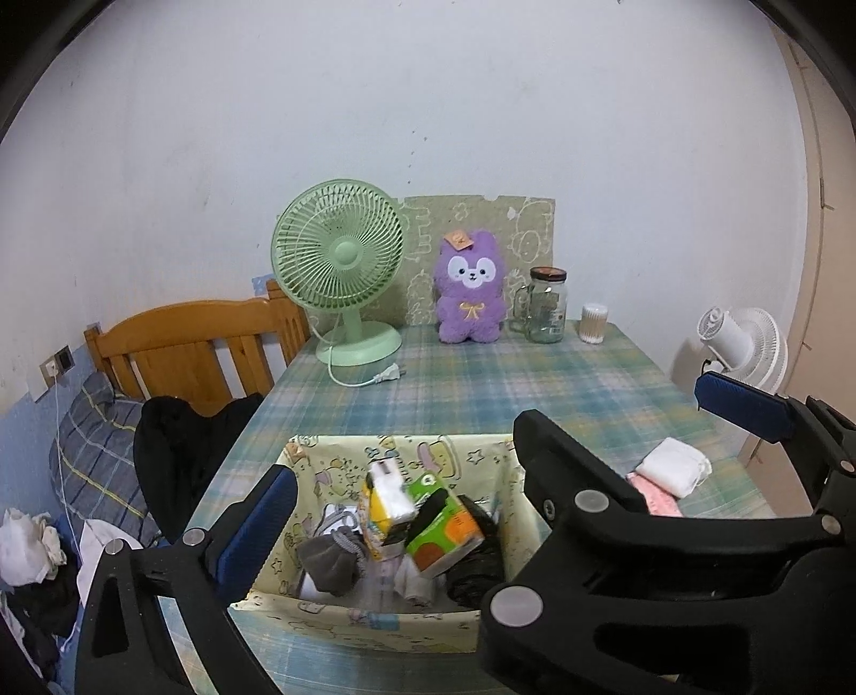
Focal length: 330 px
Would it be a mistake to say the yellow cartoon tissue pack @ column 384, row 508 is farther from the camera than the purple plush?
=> yes
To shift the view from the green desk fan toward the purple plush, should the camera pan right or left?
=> right
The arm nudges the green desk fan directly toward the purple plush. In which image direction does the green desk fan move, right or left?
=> right
